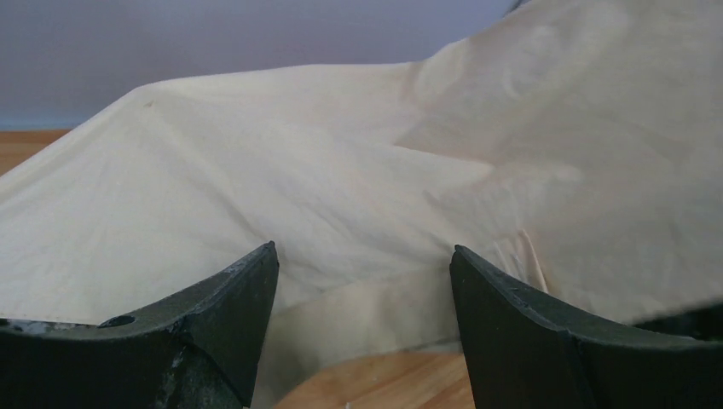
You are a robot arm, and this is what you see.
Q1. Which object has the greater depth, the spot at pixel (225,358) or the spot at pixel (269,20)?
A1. spot at pixel (269,20)

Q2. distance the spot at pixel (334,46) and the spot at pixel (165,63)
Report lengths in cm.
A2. 31.1

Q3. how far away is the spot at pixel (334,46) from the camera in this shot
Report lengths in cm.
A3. 73.9

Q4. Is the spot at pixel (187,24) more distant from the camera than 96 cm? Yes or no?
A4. no

